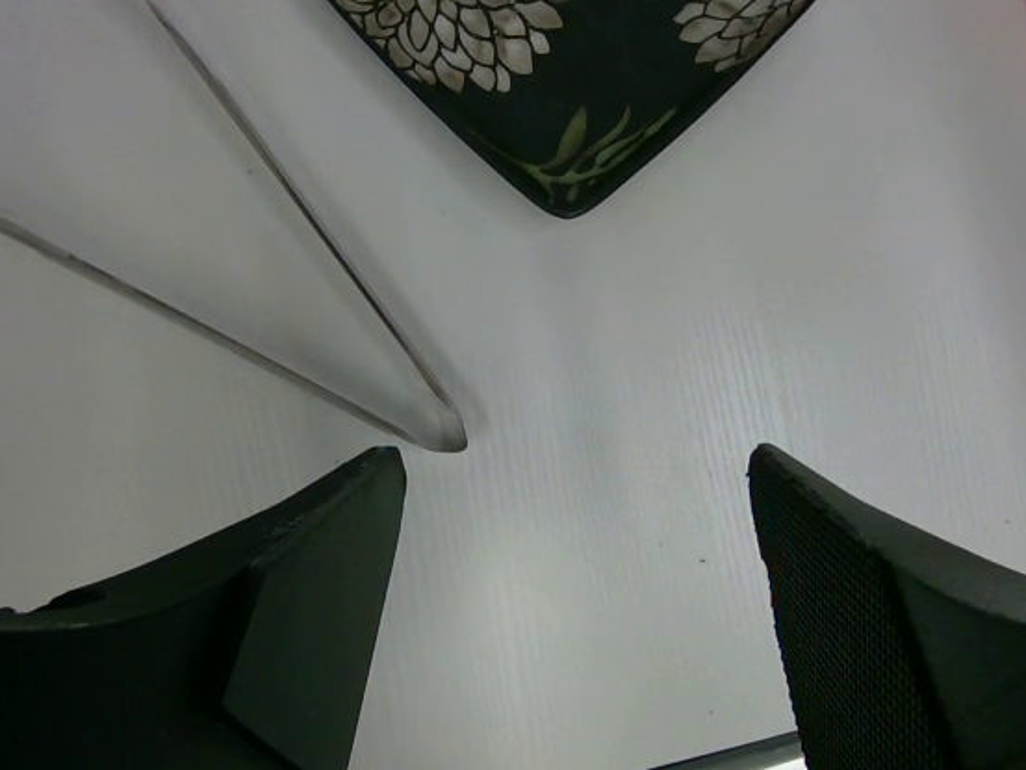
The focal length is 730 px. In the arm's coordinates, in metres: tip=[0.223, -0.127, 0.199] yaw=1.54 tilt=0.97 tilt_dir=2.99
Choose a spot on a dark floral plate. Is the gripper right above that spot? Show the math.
Dark floral plate: pixel (566, 45)
Spot straight below the gripper: (509, 450)
Error right in the image ≈ 0.025 m
Error up in the image ≈ 0.188 m
Image right, in the arm's axes = (cos(yaw), sin(yaw)) = (cos(1.54), sin(1.54)) = (0.031, 1.000)
Image up, in the arm's axes = (-sin(yaw), cos(yaw)) = (-1.000, 0.031)
Move = error right * image right + error up * image up = 0.025 * (0.031, 1.000) + 0.188 * (-1.000, 0.031) = (-0.187, 0.031) m
New position = tip + move = (0.223, -0.127) + (-0.187, 0.031) = (0.036, -0.096) m
Length of the move = sqrt((-0.187)^2 + 0.031^2) = 0.190 m
Lined up (within 0.02 m)? 0.190 >= 0.02, so no
